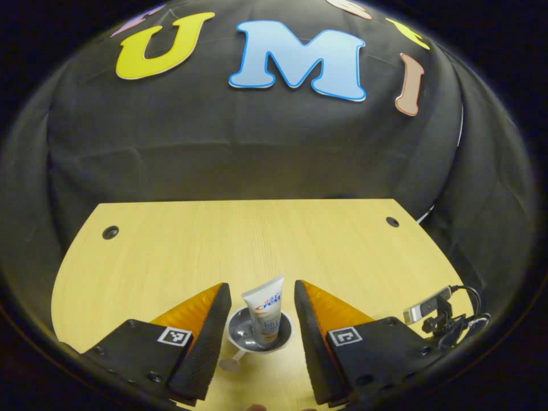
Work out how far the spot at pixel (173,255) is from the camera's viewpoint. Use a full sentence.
In this image, the depth of the spot at pixel (173,255) is roughly 14.8 inches.
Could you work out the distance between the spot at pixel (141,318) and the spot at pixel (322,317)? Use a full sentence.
The spot at pixel (141,318) and the spot at pixel (322,317) sit about 14.2 inches from each other.
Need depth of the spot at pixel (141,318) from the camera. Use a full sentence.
As far as I can tell, the spot at pixel (141,318) is 8.6 inches from the camera.
